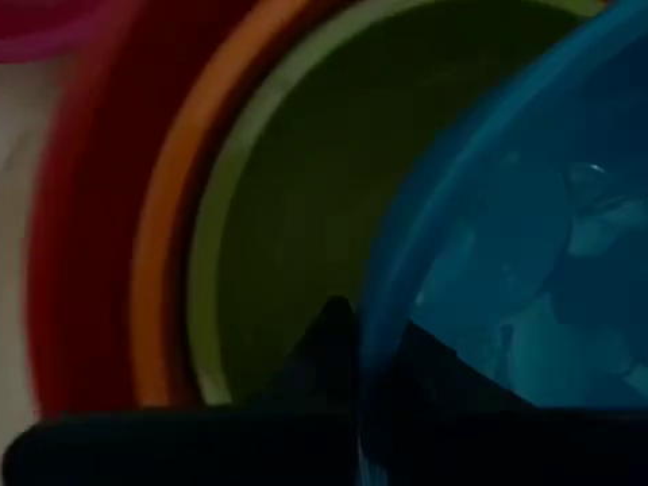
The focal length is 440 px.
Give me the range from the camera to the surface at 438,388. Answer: Around 6.4cm.
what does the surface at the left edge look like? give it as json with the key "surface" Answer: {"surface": "pale, beige or off-white"}
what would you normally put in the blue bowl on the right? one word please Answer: food
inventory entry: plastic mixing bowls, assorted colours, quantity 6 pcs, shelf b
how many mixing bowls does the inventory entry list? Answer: the entry lists 6 pcs.
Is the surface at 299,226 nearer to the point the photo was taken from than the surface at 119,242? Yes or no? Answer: No.
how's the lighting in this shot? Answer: very dim and dark
